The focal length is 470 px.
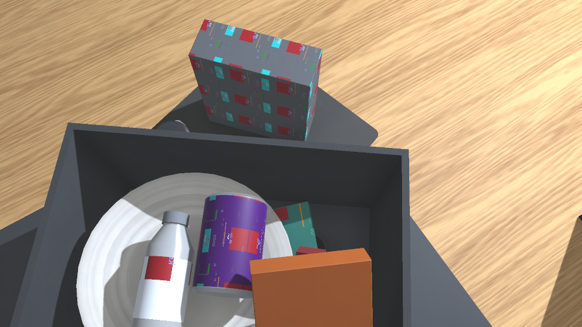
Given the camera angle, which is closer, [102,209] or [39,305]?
[39,305]

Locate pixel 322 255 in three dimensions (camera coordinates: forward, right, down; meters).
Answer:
(0.493, 0.033, 0.096)

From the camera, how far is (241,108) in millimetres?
722

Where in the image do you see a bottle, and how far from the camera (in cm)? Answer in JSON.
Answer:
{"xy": [165, 275], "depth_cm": 50.4}

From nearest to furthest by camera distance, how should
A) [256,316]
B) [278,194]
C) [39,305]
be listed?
[256,316]
[39,305]
[278,194]

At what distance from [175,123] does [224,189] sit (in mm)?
123

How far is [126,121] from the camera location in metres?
1.515

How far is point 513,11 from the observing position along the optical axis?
170.0 centimetres

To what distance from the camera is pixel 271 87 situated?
636mm

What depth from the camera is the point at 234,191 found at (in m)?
0.603

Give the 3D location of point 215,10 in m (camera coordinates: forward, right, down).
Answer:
(1.683, -0.271, -0.549)

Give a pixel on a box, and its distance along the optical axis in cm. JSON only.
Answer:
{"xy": [256, 80], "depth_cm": 63.2}

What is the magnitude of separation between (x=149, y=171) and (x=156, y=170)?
0.015 m

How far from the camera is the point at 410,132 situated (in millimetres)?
1515

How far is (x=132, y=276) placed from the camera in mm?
561

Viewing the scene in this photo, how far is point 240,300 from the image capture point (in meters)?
0.558

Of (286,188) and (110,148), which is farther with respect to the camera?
(286,188)

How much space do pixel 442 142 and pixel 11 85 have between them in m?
1.422

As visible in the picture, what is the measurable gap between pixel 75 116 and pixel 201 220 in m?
1.113

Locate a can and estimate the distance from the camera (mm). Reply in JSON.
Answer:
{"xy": [229, 244], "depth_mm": 506}
